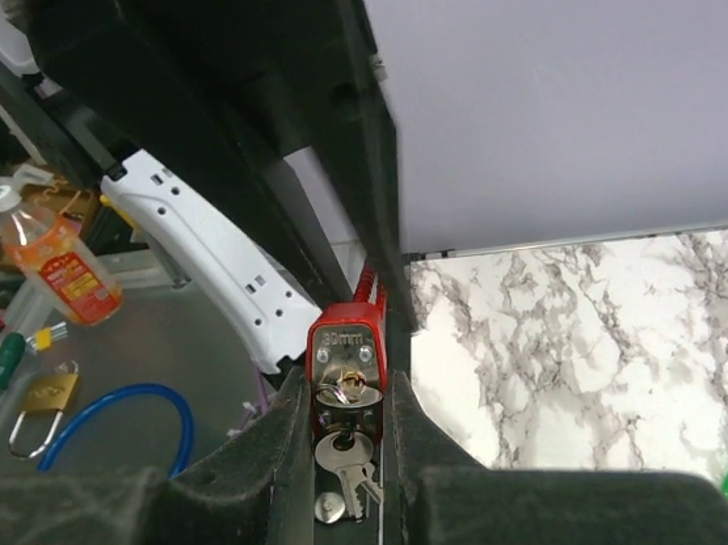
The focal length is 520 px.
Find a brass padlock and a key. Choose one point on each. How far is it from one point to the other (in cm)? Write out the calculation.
Brass padlock: at (50, 393), depth ≈ 63.3 cm
Key: at (344, 463), depth ≈ 12.6 cm
Gap across the image ≈ 40.1 cm
Depth gap = 63.3 - 12.6 = 50.7 cm
Distance = √(gap across the image² + depth gap²) = √(40.1² + 50.7²) = 64.6 cm
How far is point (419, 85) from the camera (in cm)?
55.9
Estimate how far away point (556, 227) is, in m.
0.69
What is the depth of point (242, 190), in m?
0.14
